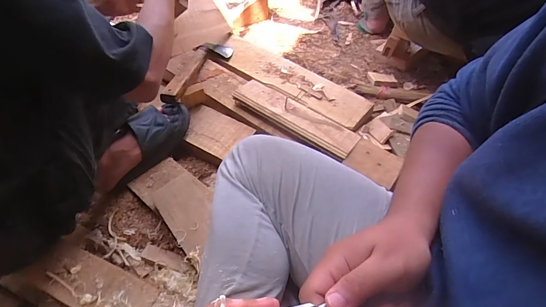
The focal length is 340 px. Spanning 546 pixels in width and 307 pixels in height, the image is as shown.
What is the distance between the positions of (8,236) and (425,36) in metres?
0.982

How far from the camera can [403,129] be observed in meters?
0.822

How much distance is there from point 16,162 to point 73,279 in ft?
0.772

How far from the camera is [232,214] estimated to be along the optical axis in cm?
55.1

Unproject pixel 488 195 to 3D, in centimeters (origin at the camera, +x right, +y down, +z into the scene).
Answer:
(18.4, 3.6, 29.1)

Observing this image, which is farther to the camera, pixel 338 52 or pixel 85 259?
pixel 338 52

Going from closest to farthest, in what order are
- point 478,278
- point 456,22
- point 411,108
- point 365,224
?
1. point 478,278
2. point 365,224
3. point 456,22
4. point 411,108

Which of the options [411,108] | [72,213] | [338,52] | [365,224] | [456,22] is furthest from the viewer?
[338,52]

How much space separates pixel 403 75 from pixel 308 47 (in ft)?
1.015

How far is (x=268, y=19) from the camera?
3.922 feet

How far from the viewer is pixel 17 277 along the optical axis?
0.651m

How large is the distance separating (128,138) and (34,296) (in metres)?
0.355

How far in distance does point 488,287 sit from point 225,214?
14.85 inches

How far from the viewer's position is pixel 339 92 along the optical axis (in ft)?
3.034

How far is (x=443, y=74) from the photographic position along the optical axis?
0.965m

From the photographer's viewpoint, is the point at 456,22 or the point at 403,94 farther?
the point at 403,94

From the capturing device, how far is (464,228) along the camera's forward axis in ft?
1.033

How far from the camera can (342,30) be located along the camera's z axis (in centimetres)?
116.6

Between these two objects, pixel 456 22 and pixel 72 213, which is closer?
pixel 72 213

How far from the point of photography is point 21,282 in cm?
64.9

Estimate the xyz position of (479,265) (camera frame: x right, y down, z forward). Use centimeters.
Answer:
(17.6, 9.5, 29.1)

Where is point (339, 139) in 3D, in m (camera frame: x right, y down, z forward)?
(0.149, -0.031, 0.758)

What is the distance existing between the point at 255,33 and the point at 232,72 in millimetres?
258
